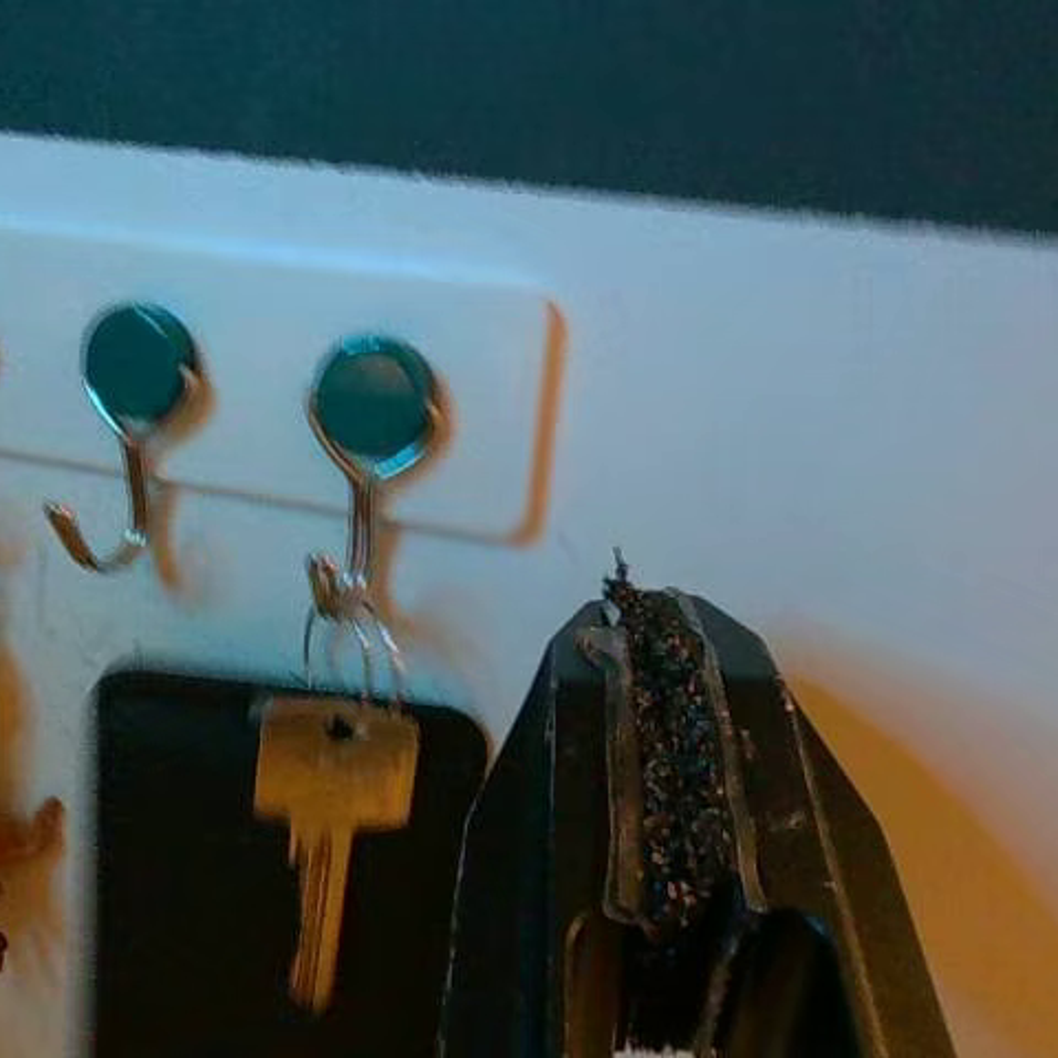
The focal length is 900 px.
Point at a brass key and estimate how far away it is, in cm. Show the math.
Location: (329, 816)
Edge pixels: (324, 1011), (340, 698)
Size in the image = √((340 − 324)² + (1011 − 698)²) = 313 px
Real size ≈ 5.0 cm
Distance from the camera = focal length × real size ÷ size in the image = 900 × 5.0 ÷ 313 = 14.4 cm
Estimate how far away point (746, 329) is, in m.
0.129
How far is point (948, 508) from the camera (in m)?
0.124
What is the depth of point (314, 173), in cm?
14.2
